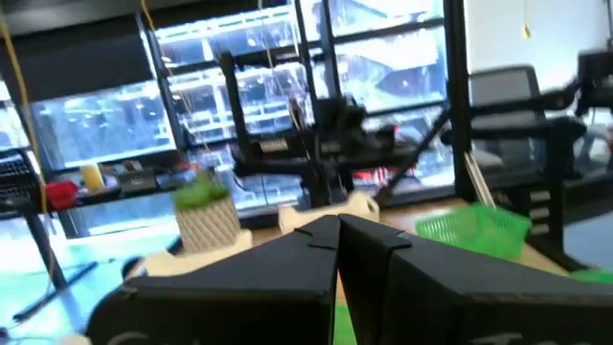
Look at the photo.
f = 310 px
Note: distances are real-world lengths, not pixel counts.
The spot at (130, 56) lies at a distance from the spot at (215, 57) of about 2.2 feet.
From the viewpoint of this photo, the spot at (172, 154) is 6.3 feet away.
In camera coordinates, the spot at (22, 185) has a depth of 5.4 feet.
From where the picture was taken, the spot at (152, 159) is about 5.9 feet away.
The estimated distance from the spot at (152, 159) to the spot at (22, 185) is 2.2 feet.
